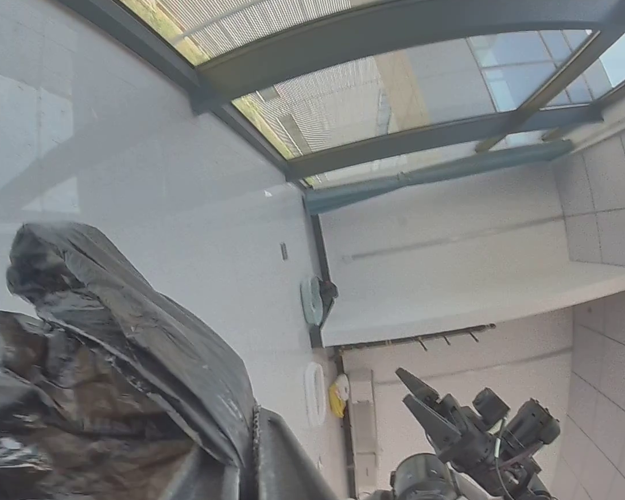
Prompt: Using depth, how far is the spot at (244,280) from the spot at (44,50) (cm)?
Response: approximately 101.6 cm

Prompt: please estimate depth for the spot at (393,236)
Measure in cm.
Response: approximately 318.3 cm

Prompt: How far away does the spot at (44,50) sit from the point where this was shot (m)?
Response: approximately 0.368 m

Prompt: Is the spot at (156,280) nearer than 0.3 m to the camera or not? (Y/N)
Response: N

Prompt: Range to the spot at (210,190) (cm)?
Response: approximately 103.5 cm

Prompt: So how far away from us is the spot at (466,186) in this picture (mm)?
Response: approximately 3133 mm

